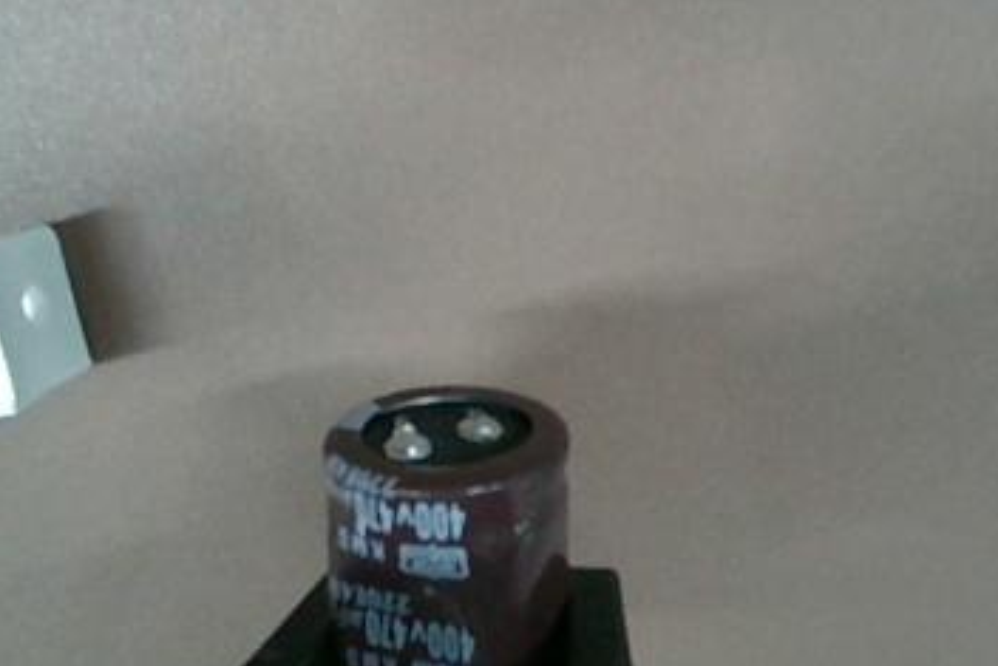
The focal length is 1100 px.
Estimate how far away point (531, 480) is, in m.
0.122
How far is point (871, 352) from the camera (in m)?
0.187
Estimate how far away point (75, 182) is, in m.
0.180
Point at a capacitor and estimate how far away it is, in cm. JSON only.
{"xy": [446, 624], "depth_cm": 12.3}
